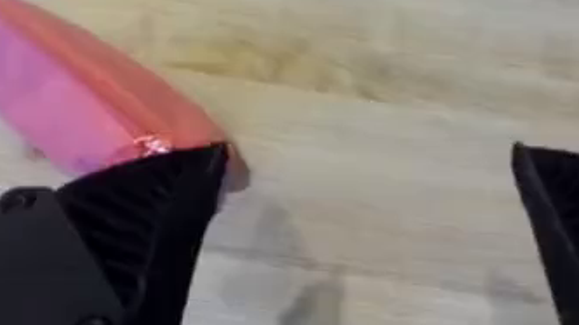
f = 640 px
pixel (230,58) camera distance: 20 in
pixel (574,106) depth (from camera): 19 in
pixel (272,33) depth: 21 in
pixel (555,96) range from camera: 20 in
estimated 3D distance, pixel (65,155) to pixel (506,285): 13 in
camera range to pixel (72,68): 17 in
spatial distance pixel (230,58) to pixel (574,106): 11 in
